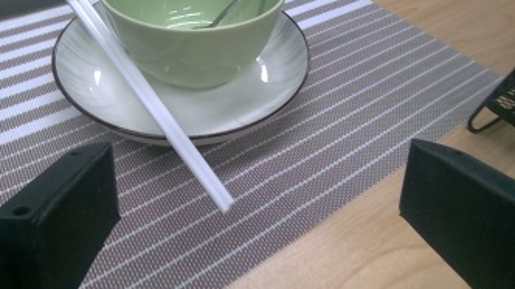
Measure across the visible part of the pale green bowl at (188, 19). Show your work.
True span ≈ 9.6 cm
Edges: (109, 19), (275, 19)
Span in the image = 275 − 109 = 166 px
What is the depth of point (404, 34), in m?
0.315
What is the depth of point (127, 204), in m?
0.195
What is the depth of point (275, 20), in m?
0.209
